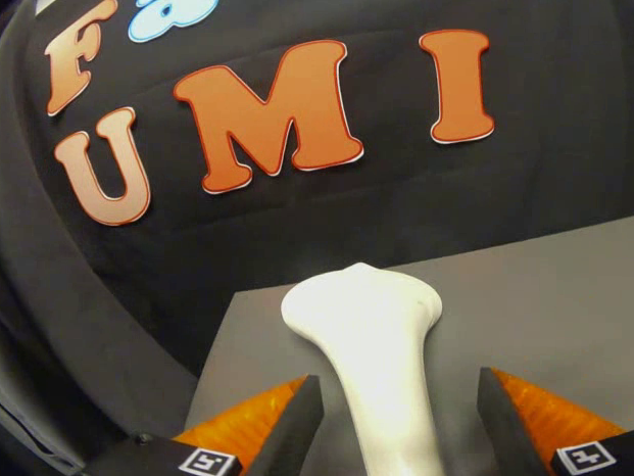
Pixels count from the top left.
In this picture, how far from the camera is the black cloth wall at column 608, row 121? Use mm. A rough figure will do.
Answer:
672
distance from the black cloth wall at column 608, row 121 to point column 548, row 410? Use mm. A rough figure will do.
Answer:
1100
Between point column 252, row 103 and point column 379, row 125, what's the distance? Use mm. A rough figure will do.
Answer:
296
Would you say point column 266, row 284 or point column 379, row 125 is farther from the camera?
Answer:
point column 266, row 284
Depth comparison between point column 548, row 410 and point column 137, row 143: which is farther?
Answer:
point column 137, row 143
camera to point column 252, row 103 distance pls
Use mm. A rough figure will do.
Answer:
684
Estimate the depth separation of point column 459, row 1 relative to point column 457, row 374. Use mm. A rough figure will do.
Answer:
359
